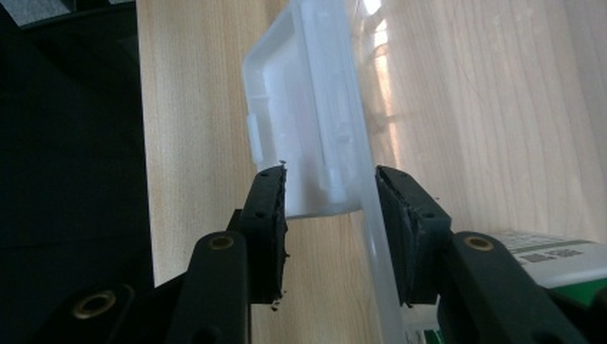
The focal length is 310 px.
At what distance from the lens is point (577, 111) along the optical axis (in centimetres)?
17.0

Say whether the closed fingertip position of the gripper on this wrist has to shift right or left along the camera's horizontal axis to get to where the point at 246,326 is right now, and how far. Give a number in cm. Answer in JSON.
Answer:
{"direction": "left", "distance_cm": 1.8}

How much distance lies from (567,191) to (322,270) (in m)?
0.14

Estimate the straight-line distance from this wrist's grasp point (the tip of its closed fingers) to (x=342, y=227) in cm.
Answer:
6.4

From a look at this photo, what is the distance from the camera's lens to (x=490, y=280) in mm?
57

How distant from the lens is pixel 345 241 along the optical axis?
0.557 feet

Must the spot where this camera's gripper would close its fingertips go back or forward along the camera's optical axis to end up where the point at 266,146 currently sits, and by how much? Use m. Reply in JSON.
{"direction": "forward", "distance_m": 0.049}

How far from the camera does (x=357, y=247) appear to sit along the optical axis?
0.17 meters

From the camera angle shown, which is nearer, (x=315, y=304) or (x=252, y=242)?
(x=252, y=242)

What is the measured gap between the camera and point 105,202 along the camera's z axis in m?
0.20

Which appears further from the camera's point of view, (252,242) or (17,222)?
(17,222)

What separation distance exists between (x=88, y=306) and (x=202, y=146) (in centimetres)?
13.1

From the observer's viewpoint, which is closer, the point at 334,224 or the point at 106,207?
the point at 334,224

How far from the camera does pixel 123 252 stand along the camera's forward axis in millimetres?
211

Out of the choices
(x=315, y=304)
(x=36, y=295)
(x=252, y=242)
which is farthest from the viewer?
(x=36, y=295)

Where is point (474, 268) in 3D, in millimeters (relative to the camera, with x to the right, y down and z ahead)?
(33, 19, 60)

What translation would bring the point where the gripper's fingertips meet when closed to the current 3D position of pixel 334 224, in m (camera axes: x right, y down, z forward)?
(0.008, 0.022, 0.059)

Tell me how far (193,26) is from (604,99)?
23.7cm

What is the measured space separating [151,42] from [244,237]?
0.17m

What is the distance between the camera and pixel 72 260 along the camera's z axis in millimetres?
199

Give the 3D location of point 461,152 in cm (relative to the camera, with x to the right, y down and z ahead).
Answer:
(8.7, -1.0, 17.1)

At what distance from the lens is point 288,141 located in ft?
0.48

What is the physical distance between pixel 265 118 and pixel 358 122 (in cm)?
8.9

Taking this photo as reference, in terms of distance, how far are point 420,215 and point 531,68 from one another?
158 mm

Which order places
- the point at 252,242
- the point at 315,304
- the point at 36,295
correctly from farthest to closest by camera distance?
the point at 36,295 → the point at 315,304 → the point at 252,242

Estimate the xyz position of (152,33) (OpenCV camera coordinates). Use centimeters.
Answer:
(-9.2, -8.4, 18.8)

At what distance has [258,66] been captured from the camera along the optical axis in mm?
165
